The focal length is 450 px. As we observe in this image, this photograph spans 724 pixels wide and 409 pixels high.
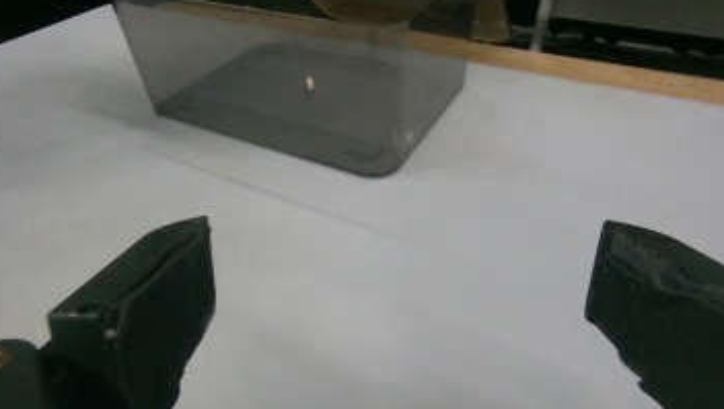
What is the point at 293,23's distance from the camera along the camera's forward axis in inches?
9.80

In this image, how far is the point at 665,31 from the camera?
138.1 centimetres

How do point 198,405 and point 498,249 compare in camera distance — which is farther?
point 498,249

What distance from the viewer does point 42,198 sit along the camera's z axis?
28.9cm

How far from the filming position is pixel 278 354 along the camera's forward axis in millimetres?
200

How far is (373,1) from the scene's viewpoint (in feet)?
1.329

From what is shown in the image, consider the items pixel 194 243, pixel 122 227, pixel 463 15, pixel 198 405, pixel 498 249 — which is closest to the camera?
pixel 194 243

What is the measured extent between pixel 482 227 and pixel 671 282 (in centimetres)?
18.5

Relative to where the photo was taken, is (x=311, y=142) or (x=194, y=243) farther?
(x=311, y=142)

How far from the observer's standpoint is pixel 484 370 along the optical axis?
7.50 inches

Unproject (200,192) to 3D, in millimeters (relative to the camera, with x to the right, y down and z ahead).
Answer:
(-105, -8, 289)

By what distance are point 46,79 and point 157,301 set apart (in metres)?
0.469

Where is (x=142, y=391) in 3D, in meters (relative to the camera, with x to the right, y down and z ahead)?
(-0.033, 0.028, 0.065)

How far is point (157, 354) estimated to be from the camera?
6.9 cm

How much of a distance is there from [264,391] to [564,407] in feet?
0.404

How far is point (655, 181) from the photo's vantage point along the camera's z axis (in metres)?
0.281

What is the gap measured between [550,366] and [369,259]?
100 millimetres

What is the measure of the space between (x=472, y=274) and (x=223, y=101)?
0.207 m

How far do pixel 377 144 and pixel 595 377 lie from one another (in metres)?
0.168

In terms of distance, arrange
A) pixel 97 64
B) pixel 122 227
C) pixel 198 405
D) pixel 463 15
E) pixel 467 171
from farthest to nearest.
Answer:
pixel 97 64 > pixel 463 15 > pixel 467 171 > pixel 122 227 > pixel 198 405

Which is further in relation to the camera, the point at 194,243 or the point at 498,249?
the point at 498,249

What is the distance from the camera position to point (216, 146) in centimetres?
32.8

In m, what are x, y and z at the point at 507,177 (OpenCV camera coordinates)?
(0.093, -0.017, 0.290)
